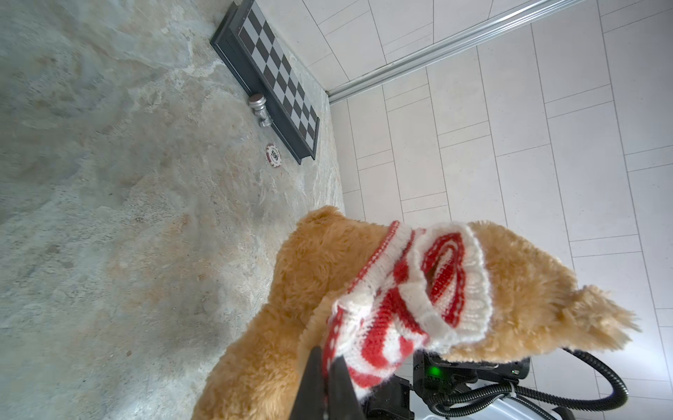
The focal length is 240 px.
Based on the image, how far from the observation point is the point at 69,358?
16.7cm

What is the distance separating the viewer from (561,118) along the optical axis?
1.957 ft

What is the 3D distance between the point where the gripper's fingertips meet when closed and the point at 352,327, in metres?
0.018

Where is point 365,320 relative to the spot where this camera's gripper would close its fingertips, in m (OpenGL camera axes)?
(0.018, 0.014, -0.002)

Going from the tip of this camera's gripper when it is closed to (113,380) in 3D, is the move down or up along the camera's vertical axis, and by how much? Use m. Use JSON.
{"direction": "down", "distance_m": 0.066}

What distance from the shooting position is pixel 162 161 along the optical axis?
0.816 feet

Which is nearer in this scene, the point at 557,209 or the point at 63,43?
the point at 63,43

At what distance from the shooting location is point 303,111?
1.627 feet

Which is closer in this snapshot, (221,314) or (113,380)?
(113,380)

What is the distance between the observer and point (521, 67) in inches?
24.58

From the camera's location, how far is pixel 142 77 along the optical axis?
0.801 ft

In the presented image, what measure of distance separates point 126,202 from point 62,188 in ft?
0.136

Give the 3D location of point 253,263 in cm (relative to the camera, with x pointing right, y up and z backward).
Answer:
(-10.5, -5.5, -34.9)

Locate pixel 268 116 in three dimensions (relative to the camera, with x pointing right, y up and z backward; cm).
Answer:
(-10.0, 17.8, -41.6)

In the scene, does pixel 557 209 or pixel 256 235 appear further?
pixel 557 209

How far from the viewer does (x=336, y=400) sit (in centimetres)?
6.5

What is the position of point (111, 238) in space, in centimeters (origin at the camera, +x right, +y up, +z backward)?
(-18.1, -1.1, -20.0)

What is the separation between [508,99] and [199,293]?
838 millimetres

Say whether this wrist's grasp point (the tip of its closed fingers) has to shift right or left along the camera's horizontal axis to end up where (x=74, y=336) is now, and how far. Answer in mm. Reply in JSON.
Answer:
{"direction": "left", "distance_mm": 182}

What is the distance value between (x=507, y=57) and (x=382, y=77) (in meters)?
0.331

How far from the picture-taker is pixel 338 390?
0.226 feet

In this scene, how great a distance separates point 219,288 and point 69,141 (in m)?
0.185

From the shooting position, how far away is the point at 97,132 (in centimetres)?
20.3

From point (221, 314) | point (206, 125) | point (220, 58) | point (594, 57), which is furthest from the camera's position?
point (594, 57)

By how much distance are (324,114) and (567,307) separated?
2.321ft

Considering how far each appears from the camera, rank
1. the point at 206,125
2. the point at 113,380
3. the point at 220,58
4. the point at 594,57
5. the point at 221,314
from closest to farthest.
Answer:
the point at 113,380
the point at 221,314
the point at 206,125
the point at 220,58
the point at 594,57

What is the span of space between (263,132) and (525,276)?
0.408 metres
